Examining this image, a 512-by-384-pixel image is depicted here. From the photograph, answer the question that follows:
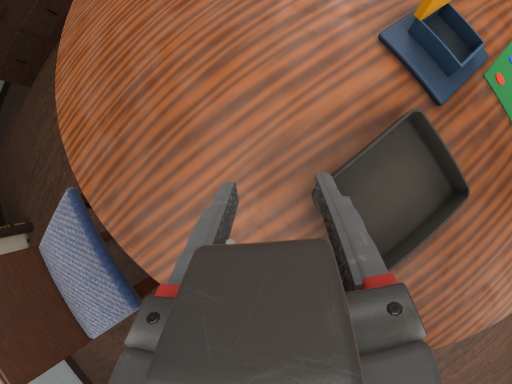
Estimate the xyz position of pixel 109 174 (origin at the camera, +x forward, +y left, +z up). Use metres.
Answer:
(0.273, 0.197, 0.023)

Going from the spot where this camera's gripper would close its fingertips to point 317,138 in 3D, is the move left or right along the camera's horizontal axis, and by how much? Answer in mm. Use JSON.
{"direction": "right", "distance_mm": 45}

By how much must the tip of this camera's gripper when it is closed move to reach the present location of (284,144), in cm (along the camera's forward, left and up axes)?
(5.5, -1.3, 4.3)

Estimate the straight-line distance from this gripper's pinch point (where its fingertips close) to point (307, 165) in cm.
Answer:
6.6

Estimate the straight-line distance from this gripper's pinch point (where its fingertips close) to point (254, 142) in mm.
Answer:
78

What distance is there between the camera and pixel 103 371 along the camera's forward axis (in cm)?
143.3

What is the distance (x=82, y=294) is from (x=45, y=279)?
25.4cm

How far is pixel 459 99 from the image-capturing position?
0.581 feet

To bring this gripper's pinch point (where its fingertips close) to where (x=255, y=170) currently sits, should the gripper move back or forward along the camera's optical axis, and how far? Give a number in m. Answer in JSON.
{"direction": "forward", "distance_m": 0.063}

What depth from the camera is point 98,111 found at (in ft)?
0.902

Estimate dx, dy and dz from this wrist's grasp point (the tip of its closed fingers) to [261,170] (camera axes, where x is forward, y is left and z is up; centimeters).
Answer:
(6.2, 0.9, 1.8)

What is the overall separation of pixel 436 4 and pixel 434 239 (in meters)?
0.236

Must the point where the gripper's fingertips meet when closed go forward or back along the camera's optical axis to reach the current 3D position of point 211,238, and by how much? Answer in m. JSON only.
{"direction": "back", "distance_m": 0.059}

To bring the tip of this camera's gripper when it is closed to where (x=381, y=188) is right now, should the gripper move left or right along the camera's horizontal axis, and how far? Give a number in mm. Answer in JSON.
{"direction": "right", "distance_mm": 105}

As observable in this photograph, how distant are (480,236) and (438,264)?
0.220 feet

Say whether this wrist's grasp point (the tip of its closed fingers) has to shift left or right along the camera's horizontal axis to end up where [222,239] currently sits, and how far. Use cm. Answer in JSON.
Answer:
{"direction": "left", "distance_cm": 3.2}

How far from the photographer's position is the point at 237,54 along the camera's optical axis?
0.228 metres

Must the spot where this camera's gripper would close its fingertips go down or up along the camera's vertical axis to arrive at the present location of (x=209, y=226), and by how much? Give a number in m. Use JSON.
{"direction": "down", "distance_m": 0.020}

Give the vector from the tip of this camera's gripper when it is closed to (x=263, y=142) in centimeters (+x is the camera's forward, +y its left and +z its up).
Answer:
(6.0, 0.7, 4.6)

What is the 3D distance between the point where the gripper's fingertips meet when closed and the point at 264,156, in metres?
0.068
